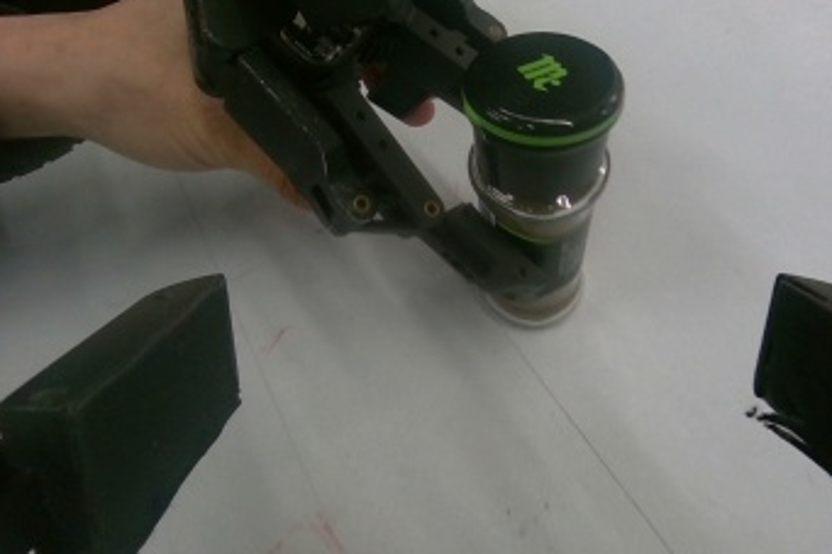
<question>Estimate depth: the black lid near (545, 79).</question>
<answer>~13.5cm.</answer>
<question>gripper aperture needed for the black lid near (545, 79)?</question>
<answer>~4.0cm.</answer>
